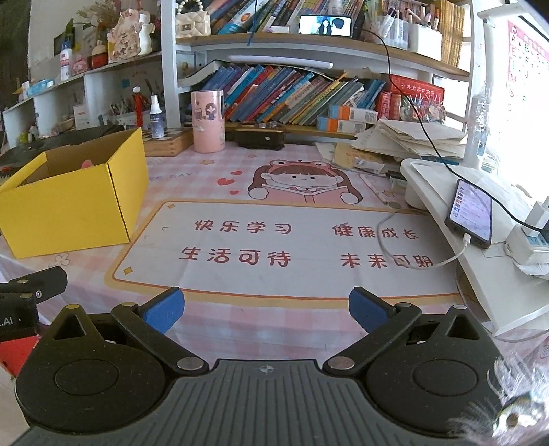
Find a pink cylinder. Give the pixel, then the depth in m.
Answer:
[207, 120], 0.581 m

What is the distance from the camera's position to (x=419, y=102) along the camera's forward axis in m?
0.63

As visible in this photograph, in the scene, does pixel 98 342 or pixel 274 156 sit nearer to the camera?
pixel 98 342

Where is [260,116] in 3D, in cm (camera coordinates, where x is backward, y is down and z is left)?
(-75.6, -34.9, 1.2)

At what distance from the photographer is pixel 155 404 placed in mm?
40

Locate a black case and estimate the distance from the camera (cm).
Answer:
[260,137], 63.8 cm

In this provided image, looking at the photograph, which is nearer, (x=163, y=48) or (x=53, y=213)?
(x=53, y=213)

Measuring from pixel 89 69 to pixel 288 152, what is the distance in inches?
32.79

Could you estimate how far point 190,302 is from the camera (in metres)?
0.24

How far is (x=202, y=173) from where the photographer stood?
0.52 metres

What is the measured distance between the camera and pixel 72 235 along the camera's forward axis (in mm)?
285

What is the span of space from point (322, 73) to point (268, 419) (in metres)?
0.81

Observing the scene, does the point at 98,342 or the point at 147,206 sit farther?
the point at 147,206

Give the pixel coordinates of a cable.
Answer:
(412, 264)

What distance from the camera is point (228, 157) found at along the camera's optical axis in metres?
0.60

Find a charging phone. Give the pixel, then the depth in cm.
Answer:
(470, 213), 27.5 cm

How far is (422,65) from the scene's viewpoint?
22.47 inches

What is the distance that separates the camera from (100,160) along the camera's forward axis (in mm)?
421

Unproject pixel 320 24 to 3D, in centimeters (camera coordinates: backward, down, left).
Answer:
(-53.2, -56.3, -15.3)

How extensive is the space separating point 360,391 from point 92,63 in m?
1.08

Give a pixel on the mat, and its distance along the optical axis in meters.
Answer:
(285, 247), 0.321 meters

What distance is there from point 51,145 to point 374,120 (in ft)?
3.86
